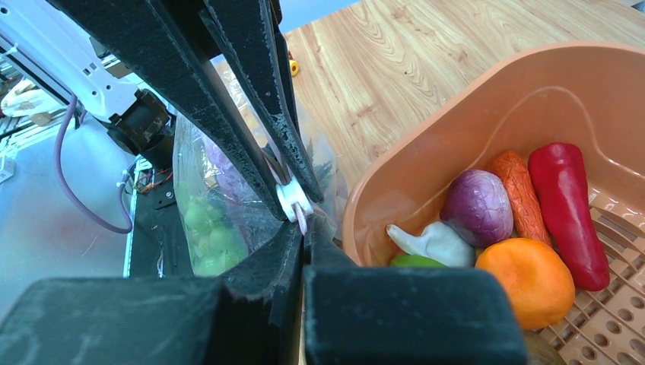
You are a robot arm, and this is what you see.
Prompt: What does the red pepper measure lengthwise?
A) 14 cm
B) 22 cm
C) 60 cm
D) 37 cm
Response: A

